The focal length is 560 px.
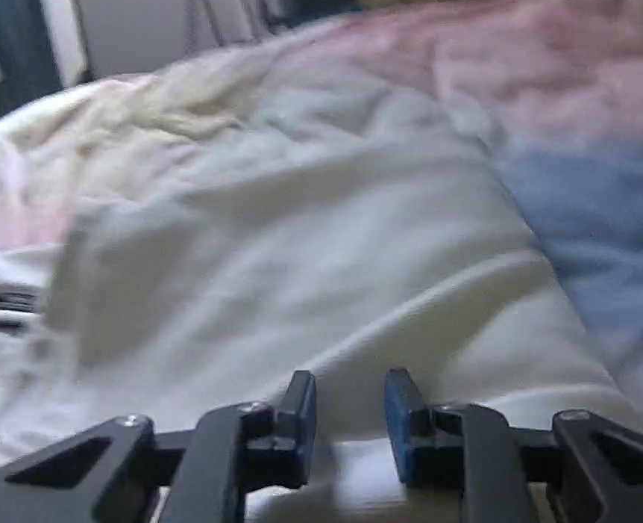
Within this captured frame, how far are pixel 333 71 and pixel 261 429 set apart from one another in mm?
423

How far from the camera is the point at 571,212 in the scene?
258 mm

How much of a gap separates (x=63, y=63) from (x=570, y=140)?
3.597ft

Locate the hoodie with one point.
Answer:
[263, 252]

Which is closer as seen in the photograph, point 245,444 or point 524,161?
point 245,444

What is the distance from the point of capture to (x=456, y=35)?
46.1 cm

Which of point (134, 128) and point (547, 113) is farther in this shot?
point (134, 128)

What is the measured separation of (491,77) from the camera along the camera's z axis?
0.40m

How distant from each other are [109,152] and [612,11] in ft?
1.60

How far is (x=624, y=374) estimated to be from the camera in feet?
0.58

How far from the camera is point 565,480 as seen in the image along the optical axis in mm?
75

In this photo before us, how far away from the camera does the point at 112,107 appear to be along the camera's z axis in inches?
21.94

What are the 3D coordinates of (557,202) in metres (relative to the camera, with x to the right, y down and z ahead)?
(0.123, -0.031, 0.269)

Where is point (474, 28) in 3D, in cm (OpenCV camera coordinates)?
(13.8, -21.3, 45.9)

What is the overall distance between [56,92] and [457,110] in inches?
36.94

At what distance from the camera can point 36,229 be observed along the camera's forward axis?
0.42 metres

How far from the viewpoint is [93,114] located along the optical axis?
1.848ft

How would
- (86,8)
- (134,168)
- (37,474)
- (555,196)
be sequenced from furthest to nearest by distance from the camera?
(86,8), (134,168), (555,196), (37,474)
